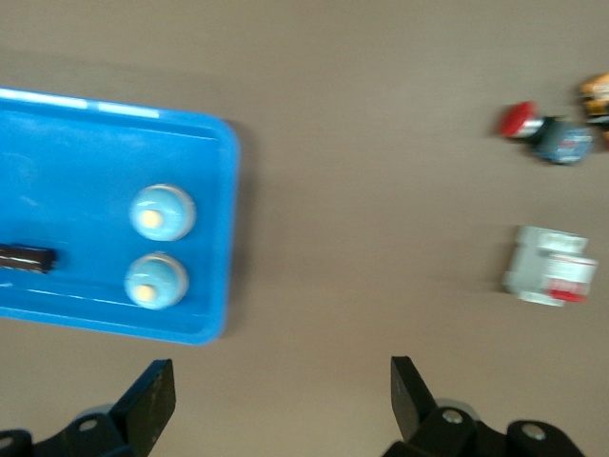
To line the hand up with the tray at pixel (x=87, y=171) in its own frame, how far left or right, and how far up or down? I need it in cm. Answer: 23.8 left and 9.6 up
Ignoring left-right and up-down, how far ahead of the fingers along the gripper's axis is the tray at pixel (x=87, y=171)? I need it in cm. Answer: 26.9
